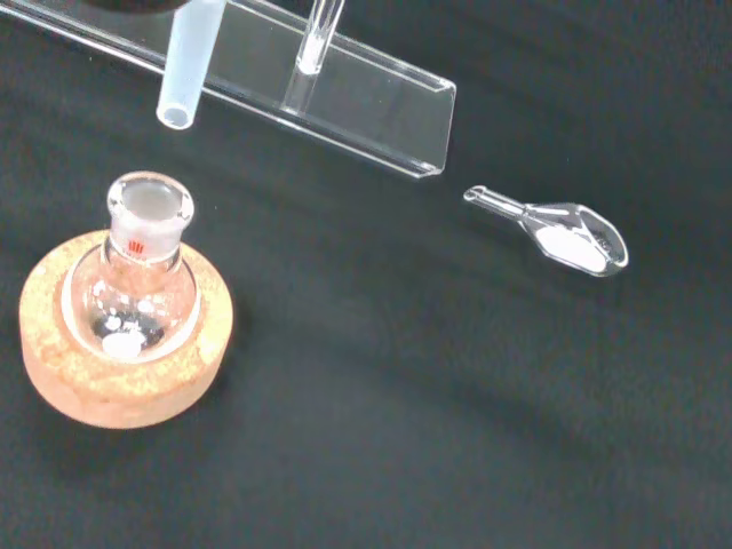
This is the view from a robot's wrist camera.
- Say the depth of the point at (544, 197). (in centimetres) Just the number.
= 46.1
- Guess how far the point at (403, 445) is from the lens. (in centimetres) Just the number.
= 31.6
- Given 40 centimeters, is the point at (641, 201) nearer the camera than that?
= no
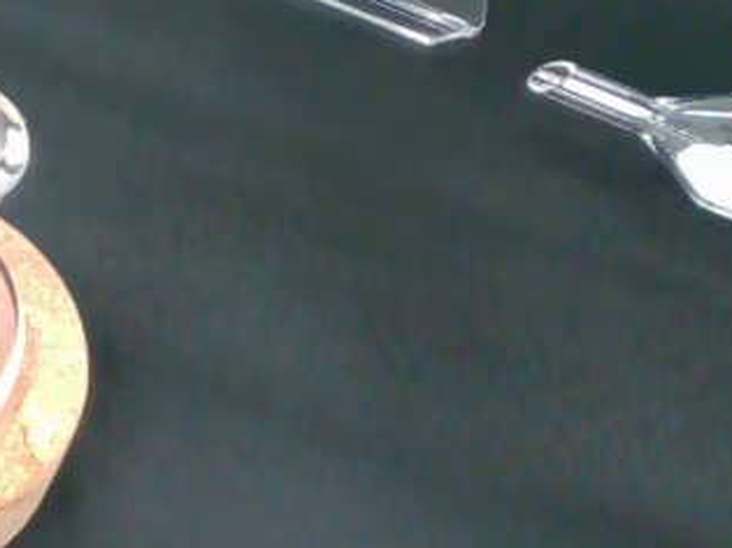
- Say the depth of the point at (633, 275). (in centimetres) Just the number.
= 39.9
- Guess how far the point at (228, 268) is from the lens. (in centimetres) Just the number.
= 34.2
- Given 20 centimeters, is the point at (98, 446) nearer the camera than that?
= no
